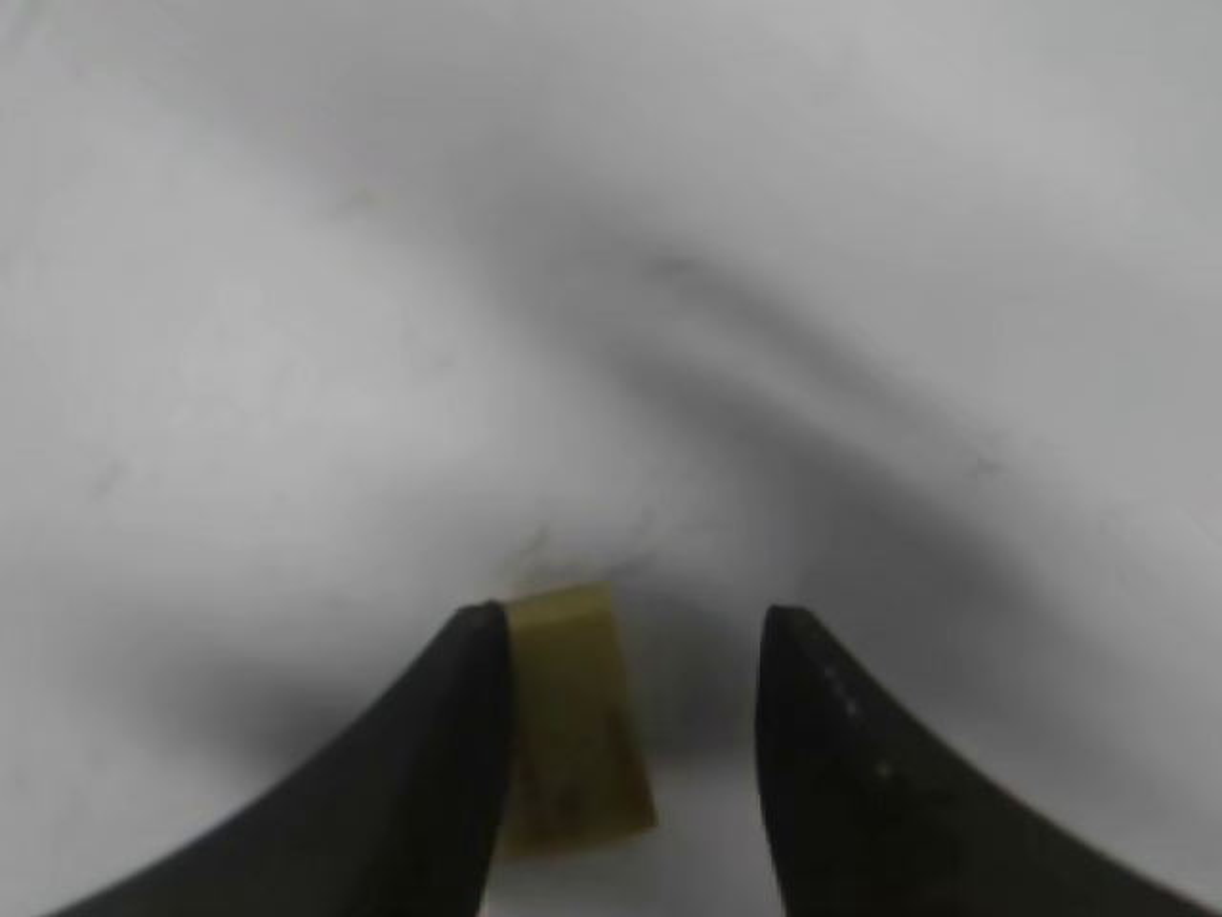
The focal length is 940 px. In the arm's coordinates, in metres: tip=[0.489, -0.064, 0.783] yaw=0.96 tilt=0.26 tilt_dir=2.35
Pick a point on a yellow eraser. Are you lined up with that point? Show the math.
Yellow eraser: pixel (571, 715)
Going straight down, the gripper lands at: (626, 658)
Gap right in the picture ≈ -0.007 m
Gap up in the picture ≈ -0.007 m
Picture right, in the arm's axes = (cos(yaw), sin(yaw)) = (cos(0.96), sin(0.96)) = (0.574, 0.819)
Picture up, in the arm's axes = (-sin(yaw), cos(yaw)) = (-0.819, 0.574)
Move = gap right × picture right + gap up × picture up = -0.007 × (0.574, 0.819) + (-0.007) × (-0.819, 0.574) = (0.002, -0.010) m
Goal = tip + move = (0.489, -0.064) + (0.002, -0.010) = (0.491, -0.074) m
Distance to move = √(0.002² + (-0.010)²) = 0.010 m
Lined up (within 0.02 m)? 0.010 < 0.02, so yes
